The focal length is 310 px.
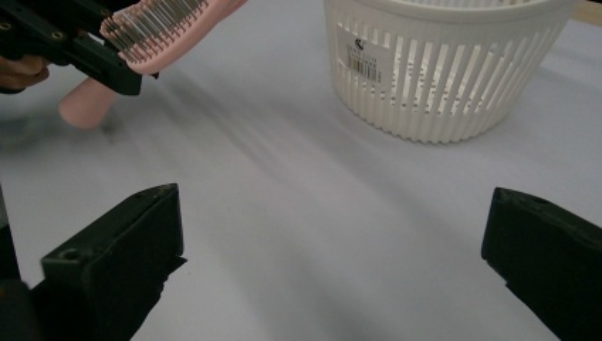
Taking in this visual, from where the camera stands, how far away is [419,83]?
0.196m

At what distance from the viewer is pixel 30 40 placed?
17.7cm

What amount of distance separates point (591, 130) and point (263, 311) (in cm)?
25.6

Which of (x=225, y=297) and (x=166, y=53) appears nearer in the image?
(x=166, y=53)

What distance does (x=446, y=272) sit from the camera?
170mm

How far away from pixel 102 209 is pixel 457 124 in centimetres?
26.2

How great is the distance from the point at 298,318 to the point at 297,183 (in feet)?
0.293

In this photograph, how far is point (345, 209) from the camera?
203mm

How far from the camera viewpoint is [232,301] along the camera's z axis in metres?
0.175

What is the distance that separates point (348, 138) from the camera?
24.1 centimetres

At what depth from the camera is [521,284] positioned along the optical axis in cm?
7.7

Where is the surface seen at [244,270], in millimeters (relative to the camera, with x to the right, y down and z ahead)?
(-33, 60, 186)

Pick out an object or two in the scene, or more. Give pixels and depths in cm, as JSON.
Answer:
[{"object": "brush", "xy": [161, 29], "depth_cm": 16.2}, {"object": "basket", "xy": [443, 73], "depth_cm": 17.4}]

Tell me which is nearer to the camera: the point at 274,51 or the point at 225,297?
the point at 225,297

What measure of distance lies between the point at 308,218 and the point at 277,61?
0.617ft

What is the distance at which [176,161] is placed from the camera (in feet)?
0.821

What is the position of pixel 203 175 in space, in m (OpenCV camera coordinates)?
(-0.074, 0.004, 0.237)

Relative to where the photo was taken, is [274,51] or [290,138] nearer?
[290,138]
